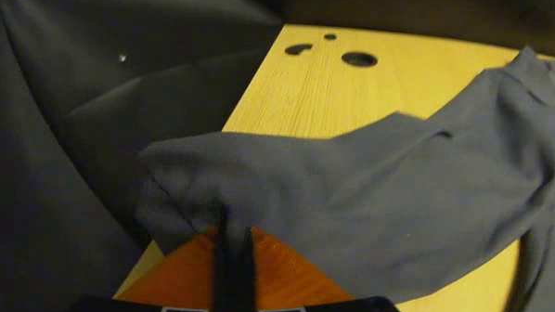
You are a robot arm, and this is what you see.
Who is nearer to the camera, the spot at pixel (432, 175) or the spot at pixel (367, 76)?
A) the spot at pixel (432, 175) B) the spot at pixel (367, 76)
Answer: A
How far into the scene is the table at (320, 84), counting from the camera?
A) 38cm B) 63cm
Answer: A
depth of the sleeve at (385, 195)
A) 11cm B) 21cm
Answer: B
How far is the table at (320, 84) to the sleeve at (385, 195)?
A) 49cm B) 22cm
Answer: B
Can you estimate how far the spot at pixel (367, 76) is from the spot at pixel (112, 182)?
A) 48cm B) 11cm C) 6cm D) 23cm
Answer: A
